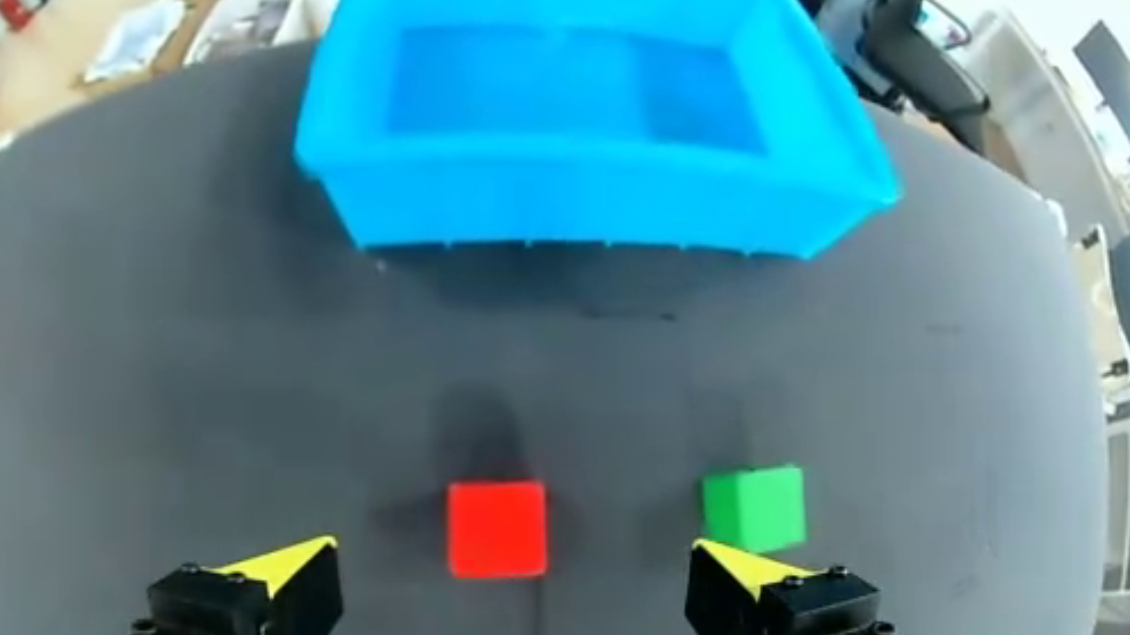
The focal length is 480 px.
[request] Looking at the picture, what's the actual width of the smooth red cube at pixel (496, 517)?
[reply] 0.030 meters
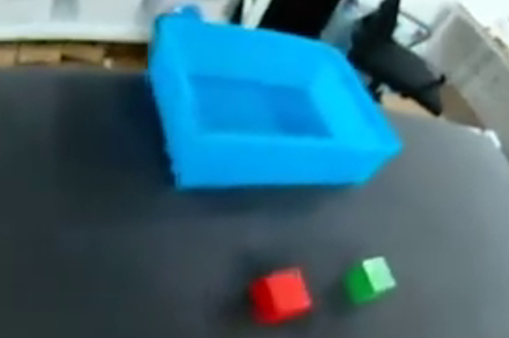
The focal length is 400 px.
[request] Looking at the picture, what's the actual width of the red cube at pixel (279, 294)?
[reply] 0.041 meters
